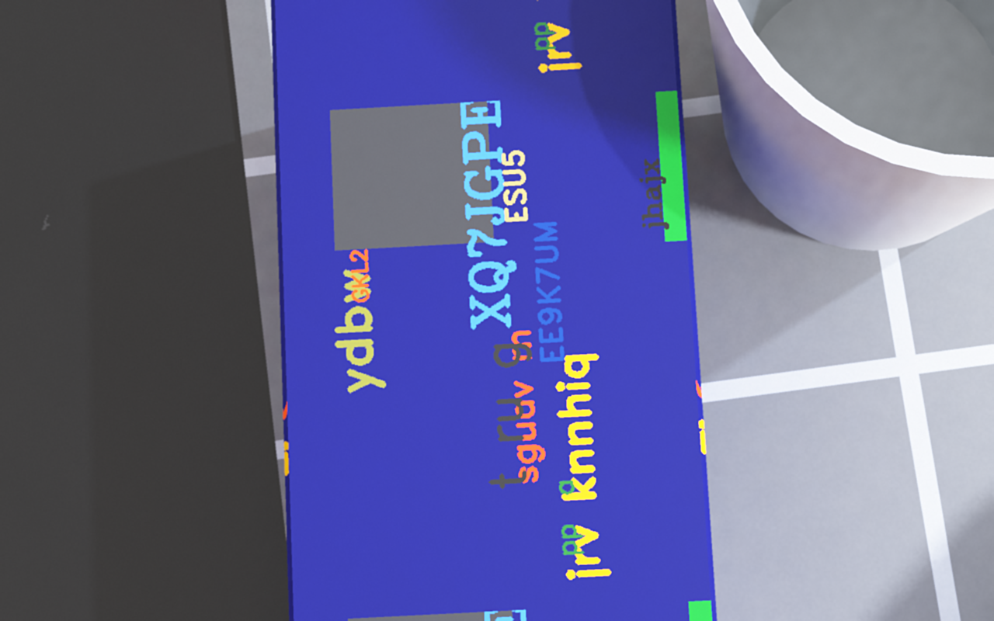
1. How far away does the surface at column 837, row 554 sit from the point where this was shot, in centimetres?
Approx. 38.2 cm.
2. How far away does the surface at column 277, row 98 sit from the point where this was shot, in centimetres?
Approx. 32.2 cm.
3. How far away does the surface at column 405, row 49 sit from the point where this was shot, in centimetres?
Approx. 32.2 cm.
4. How far away does the surface at column 240, row 394 sit from the point where this was shot, in centimetres?
Approx. 39.4 cm.
5. How far away does the surface at column 465, row 563 sit from the point where this was shot, in centimetres?
Approx. 30.8 cm.
6. How far away does the surface at column 796, row 206 sit from the point where this was shot, in centimetres?
Approx. 36.6 cm.
7. Report the depth value at the surface at column 821, row 173. I need it in centimetres.
Approx. 31.9 cm.
